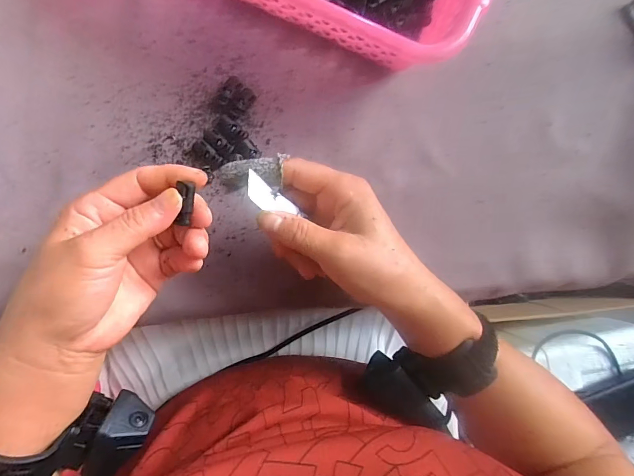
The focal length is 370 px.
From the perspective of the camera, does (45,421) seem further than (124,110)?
No

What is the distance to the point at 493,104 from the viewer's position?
13.54 inches

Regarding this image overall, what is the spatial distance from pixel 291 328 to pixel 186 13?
0.315 m

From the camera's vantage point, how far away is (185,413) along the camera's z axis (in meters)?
0.289

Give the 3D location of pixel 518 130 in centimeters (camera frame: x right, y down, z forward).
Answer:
(18.4, -9.8, 34.2)

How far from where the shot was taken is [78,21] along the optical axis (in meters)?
0.322

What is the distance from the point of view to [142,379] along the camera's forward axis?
0.382 meters

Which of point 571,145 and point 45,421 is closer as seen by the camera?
point 45,421

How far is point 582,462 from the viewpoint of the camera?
263 mm

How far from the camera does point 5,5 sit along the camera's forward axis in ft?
1.047

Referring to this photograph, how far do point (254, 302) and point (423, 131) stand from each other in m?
0.213

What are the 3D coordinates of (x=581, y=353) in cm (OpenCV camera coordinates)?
(38.7, 17.0, 55.6)

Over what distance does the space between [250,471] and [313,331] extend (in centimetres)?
19.1

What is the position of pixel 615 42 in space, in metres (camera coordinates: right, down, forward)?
(0.280, -0.184, 0.354)

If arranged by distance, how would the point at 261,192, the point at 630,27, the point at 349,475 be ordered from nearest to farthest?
1. the point at 349,475
2. the point at 261,192
3. the point at 630,27

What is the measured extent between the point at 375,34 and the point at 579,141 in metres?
0.216

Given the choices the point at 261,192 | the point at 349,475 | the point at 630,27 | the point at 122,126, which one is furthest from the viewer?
the point at 630,27

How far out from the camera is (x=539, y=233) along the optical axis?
339 millimetres

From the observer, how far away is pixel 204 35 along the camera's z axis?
1.076 ft

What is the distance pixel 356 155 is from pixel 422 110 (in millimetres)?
75

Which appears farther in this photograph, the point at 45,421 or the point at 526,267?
the point at 526,267

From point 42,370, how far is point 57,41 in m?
0.288

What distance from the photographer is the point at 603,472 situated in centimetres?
25.5
